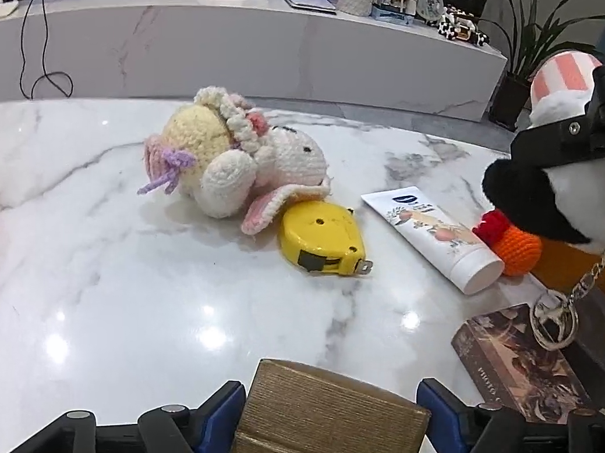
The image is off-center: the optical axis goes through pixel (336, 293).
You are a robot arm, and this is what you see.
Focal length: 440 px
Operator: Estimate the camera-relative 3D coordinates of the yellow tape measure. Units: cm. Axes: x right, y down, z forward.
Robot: (-0.8, -2.8, 26.1)
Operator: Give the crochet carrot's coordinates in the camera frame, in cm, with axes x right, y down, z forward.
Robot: (12.9, -3.0, 28.8)
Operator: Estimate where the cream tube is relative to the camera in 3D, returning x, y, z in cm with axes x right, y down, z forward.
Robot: (7.1, -3.5, 28.9)
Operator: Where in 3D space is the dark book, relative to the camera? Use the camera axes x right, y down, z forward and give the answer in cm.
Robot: (10.8, 4.6, 22.6)
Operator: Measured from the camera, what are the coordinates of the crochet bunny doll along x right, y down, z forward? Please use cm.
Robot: (-5.2, -6.7, 23.1)
